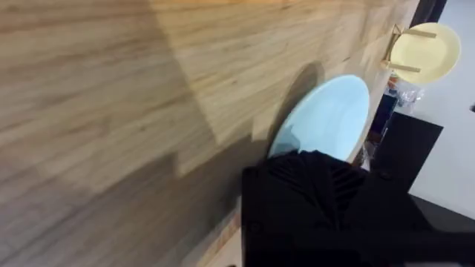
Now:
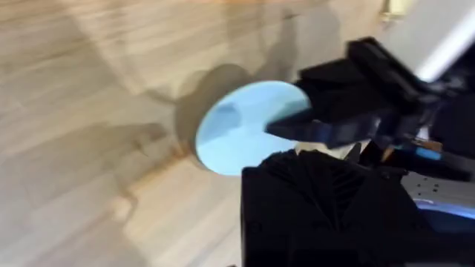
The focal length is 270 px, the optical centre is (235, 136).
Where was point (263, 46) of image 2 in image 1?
hidden
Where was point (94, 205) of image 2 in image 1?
out of view
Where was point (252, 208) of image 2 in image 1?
on the gripper
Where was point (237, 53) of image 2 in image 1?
hidden
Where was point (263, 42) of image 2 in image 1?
hidden
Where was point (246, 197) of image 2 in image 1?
on the gripper
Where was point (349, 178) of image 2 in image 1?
on the gripper
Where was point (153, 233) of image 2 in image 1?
out of view
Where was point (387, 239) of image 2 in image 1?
on the gripper
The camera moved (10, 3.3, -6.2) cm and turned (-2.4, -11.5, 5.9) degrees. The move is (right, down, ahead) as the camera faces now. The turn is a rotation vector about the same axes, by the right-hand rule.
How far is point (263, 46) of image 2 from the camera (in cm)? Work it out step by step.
In image 1: hidden, so can't triangulate
Depth ≈ 29.4 cm
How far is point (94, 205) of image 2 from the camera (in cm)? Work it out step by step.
In image 1: out of view, so can't triangulate
Depth ≈ 20.7 cm
